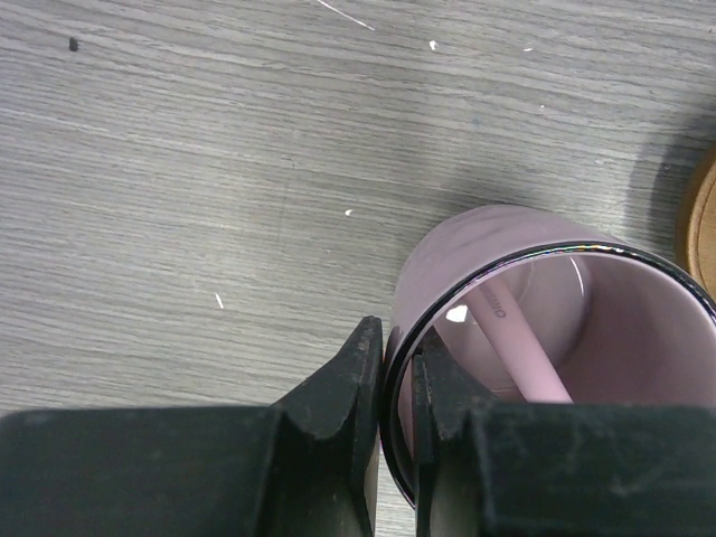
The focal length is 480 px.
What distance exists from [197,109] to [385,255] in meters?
0.10

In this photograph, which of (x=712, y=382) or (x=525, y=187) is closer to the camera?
(x=712, y=382)

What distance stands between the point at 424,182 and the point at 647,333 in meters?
0.10

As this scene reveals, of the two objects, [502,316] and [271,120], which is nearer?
[502,316]

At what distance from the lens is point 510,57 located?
0.18 metres

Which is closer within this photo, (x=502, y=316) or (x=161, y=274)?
(x=502, y=316)

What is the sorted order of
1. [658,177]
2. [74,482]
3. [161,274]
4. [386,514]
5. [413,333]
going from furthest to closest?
[386,514] → [161,274] → [658,177] → [413,333] → [74,482]

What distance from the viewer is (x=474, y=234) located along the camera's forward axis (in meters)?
0.14

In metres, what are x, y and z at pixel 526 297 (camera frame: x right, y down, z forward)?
(0.066, 0.011, 0.183)

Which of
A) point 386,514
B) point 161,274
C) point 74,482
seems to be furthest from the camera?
point 386,514

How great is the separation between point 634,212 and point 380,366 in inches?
5.58

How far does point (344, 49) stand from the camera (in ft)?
0.61

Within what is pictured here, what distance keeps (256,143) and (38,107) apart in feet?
0.28

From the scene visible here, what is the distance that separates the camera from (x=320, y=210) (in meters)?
0.20

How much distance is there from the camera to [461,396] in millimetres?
84

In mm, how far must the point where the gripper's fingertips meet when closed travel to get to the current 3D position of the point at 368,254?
63

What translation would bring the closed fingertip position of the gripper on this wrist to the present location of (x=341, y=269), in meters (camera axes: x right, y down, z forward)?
(-0.018, -0.019, 0.061)

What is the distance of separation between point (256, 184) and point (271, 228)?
0.76 inches

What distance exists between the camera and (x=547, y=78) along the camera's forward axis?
0.18 metres

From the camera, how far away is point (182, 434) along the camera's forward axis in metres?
0.03

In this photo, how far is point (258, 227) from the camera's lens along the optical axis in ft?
0.68

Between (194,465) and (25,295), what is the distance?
0.23 meters

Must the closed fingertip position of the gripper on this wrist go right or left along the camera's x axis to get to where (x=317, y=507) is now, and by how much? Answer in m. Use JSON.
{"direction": "left", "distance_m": 0.016}

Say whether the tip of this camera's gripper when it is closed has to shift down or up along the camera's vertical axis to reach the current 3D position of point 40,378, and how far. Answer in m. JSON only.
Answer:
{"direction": "down", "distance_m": 0.032}

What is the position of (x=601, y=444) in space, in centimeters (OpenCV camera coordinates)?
(1.7, 1.2, 3.1)

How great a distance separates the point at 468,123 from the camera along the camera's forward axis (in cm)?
18.9

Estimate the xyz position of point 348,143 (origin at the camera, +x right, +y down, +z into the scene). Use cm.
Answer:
(-0.3, -5.0, 19.5)
